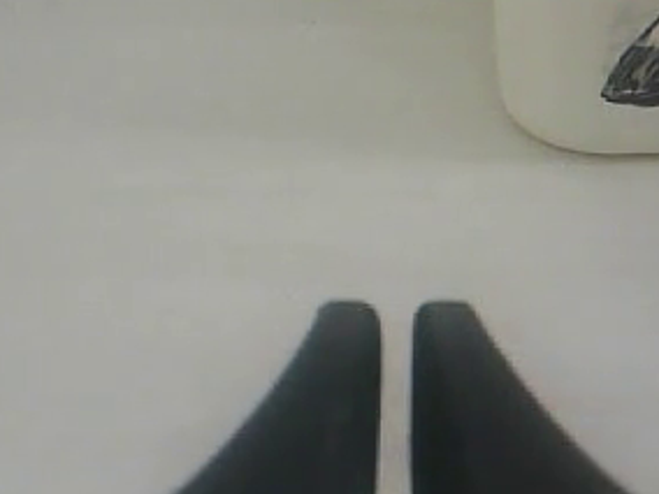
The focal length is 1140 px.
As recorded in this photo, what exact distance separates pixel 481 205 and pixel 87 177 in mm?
171

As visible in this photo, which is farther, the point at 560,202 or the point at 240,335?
the point at 560,202

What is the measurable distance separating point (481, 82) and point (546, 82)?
0.079m

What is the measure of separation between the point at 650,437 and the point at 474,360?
27.4 cm

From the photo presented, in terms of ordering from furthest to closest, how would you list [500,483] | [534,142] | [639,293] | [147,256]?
[534,142] → [147,256] → [639,293] → [500,483]

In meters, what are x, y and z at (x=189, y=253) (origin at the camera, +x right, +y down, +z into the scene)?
(-0.054, 0.002, 0.452)

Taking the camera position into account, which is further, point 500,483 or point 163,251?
point 163,251

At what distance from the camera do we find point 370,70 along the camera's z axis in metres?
0.556

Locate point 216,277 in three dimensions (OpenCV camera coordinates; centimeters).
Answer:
(-4.2, 1.1, 43.9)

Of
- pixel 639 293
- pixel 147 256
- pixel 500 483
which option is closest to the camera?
pixel 500 483

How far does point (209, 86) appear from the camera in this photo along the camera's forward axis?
0.555 meters

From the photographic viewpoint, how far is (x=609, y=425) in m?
0.364

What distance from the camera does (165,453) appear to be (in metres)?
0.373

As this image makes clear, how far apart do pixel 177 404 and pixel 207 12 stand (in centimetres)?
29.4

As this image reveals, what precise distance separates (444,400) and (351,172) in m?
0.394

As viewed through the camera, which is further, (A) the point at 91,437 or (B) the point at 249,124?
(B) the point at 249,124

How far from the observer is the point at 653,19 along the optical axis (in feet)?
1.400

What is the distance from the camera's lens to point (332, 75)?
556 millimetres

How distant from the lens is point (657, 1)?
0.421 m

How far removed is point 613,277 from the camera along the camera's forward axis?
41.9 centimetres

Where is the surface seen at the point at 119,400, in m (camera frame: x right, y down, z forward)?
(-0.069, 0.050, 0.393)

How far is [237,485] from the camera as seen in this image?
8.2 centimetres

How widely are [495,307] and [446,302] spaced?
0.018 m
